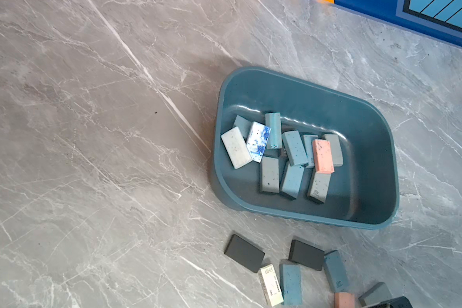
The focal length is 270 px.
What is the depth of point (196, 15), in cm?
38.8
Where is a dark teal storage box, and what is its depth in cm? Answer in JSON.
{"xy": [318, 110], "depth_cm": 37.1}
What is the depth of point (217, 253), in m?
0.312
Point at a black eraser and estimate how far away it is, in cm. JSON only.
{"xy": [242, 251], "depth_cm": 31.2}
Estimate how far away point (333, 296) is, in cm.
34.5
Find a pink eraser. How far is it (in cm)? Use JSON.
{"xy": [320, 145], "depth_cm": 36.9}
